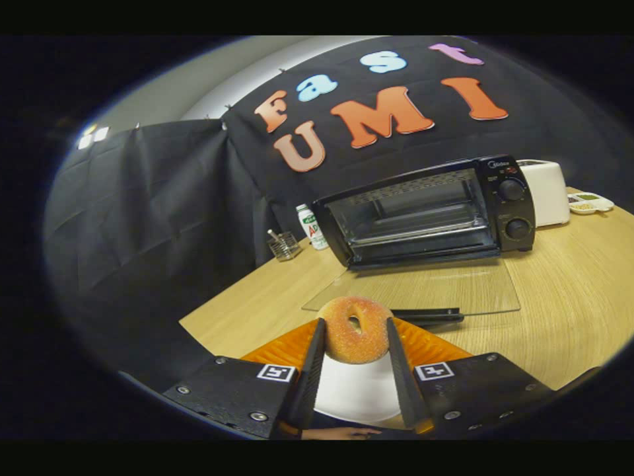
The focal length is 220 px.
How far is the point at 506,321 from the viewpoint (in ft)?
0.46

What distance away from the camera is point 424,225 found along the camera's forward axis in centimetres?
36.6

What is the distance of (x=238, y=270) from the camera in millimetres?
1092

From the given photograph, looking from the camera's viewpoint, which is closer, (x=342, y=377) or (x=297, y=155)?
(x=342, y=377)

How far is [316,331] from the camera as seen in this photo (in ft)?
0.40

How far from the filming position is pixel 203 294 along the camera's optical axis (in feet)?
2.98

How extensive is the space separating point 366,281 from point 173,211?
37.41 inches

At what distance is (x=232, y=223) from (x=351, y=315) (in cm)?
110.5

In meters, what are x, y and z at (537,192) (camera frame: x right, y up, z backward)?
(0.385, 0.104, -0.223)

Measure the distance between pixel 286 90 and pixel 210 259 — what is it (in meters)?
1.05

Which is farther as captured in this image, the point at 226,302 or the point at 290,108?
the point at 290,108

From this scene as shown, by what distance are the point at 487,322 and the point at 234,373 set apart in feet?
0.76

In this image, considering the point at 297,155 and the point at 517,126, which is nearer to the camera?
the point at 517,126

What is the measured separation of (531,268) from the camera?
0.18 metres

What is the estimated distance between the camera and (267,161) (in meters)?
1.17

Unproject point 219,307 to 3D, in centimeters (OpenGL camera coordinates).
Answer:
(-29.4, -22.4, -55.8)

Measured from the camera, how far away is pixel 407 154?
76.7 centimetres
